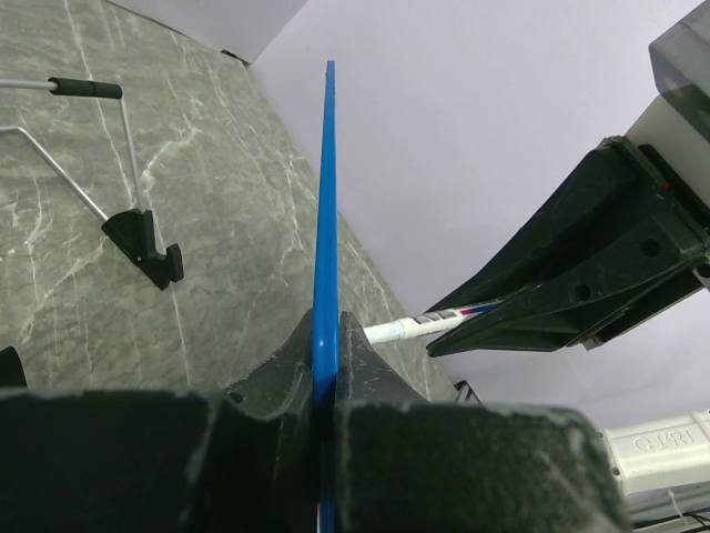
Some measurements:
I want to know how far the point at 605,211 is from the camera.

7.6 inches

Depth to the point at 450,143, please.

27.8 inches

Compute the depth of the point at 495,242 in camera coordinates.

27.6 inches

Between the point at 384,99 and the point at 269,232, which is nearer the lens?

the point at 269,232

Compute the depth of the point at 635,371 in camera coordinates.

25.8 inches

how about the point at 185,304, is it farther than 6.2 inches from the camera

yes

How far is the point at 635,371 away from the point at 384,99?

23.2 inches

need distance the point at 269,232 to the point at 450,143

13.6 inches

